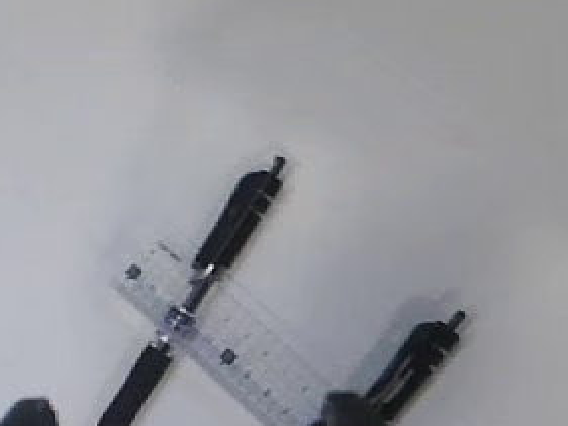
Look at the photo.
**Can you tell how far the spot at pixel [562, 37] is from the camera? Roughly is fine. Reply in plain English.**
Measured from the camera, the spot at pixel [562, 37] is 428 mm away.

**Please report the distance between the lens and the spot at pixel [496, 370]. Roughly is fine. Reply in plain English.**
Measured from the camera, the spot at pixel [496, 370] is 398 mm away.

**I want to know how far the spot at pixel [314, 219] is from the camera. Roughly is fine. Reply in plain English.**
In this image, the depth of the spot at pixel [314, 219] is roughly 408 mm.

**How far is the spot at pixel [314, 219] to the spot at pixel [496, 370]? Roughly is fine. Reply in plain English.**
The distance separating the spot at pixel [314, 219] and the spot at pixel [496, 370] is roughly 92 mm.

